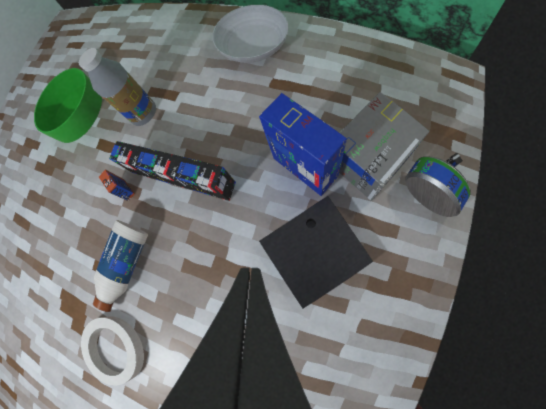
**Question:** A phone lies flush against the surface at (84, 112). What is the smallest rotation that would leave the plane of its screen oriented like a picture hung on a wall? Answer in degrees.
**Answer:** 3

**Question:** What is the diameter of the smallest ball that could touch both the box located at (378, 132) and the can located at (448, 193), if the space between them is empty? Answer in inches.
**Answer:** 0.4

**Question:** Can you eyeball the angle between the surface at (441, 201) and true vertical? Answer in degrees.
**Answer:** 0

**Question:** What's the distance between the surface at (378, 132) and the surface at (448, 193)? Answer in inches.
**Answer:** 4.3

